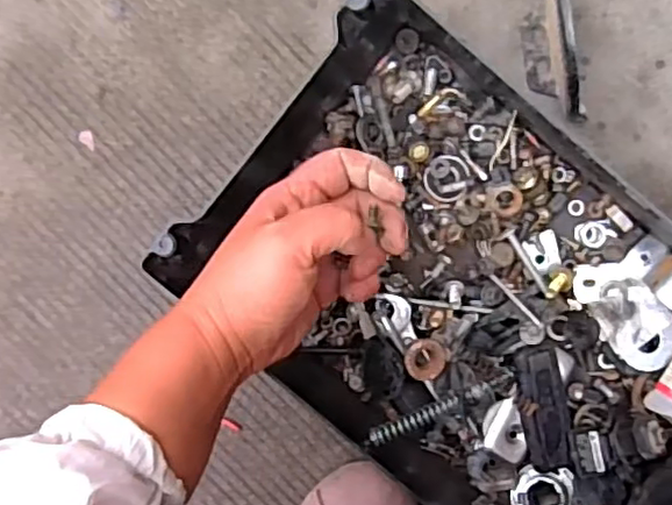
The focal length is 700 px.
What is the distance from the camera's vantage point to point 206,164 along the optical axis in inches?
19.24

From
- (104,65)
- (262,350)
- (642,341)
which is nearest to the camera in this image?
(262,350)

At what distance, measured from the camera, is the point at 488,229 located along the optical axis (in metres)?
0.439

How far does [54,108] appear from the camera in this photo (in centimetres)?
51.1

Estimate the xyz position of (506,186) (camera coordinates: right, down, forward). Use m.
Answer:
(0.106, -0.041, 0.426)

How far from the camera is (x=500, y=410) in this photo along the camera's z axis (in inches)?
16.83

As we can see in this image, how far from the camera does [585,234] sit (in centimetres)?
43.1

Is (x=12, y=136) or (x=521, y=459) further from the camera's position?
(x=12, y=136)

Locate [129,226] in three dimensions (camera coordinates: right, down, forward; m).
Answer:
(-0.135, -0.017, 0.503)

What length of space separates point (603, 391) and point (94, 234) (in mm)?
357

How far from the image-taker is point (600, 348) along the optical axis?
1.401 feet

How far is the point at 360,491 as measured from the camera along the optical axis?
0.454m

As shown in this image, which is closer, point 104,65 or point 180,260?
point 180,260

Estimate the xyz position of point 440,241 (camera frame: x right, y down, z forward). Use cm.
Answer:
(6.9, -0.7, 45.2)

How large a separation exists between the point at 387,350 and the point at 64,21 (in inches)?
12.01

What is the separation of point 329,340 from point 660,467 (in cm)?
22.9

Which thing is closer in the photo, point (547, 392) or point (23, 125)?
point (547, 392)

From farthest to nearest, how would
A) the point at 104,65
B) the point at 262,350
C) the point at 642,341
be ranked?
the point at 104,65
the point at 642,341
the point at 262,350

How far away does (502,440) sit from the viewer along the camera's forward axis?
425 millimetres

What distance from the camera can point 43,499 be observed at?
281mm

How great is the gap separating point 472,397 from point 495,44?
0.227 metres

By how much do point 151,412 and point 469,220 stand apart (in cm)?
22.9

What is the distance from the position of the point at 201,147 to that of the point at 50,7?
0.134 metres
